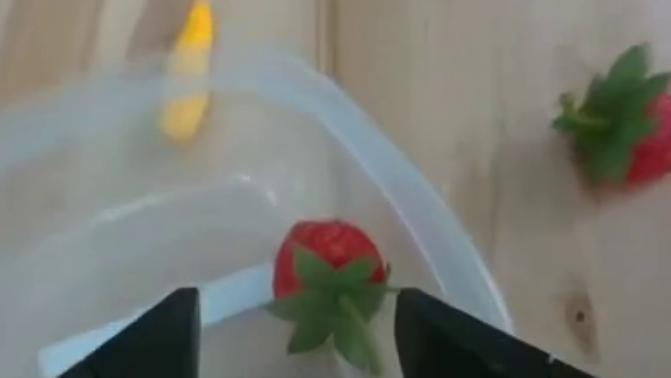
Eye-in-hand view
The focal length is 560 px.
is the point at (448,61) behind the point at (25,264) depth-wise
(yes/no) yes
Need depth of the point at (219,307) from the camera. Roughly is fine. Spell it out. seven inches
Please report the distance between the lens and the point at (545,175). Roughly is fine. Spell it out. eight inches
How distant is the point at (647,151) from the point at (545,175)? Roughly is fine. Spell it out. one inch
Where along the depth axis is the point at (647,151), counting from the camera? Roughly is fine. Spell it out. seven inches
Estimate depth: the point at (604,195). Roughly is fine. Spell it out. eight inches
